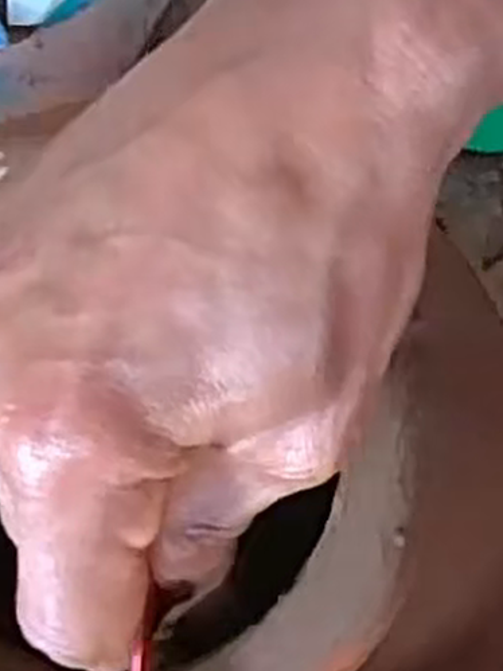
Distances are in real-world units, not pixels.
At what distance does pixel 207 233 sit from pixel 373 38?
0.04 meters

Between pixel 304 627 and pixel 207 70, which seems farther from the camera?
pixel 304 627

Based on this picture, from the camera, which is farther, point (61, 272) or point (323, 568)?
point (323, 568)

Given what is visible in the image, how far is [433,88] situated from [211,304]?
0.178 feet

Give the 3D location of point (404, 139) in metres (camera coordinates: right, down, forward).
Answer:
(0.026, -0.034, 0.183)

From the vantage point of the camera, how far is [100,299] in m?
0.18

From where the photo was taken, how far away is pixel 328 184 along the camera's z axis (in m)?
0.18

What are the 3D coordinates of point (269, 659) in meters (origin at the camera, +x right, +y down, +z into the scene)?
(0.004, 0.067, 0.227)

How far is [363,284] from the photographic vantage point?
18.3 centimetres

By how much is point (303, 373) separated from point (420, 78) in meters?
0.06

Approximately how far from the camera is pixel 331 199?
0.589 feet

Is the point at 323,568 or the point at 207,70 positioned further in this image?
the point at 323,568

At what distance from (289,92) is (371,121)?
0.01m

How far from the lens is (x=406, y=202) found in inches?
7.33

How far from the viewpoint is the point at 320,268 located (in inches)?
7.02

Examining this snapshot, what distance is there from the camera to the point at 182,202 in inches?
6.97

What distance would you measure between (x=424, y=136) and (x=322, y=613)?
0.10 metres

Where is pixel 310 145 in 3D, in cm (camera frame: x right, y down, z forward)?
(1.0, -3.2, 18.0)

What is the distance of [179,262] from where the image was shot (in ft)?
0.57

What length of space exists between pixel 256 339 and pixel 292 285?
0.035 feet

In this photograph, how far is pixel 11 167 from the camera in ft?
0.82
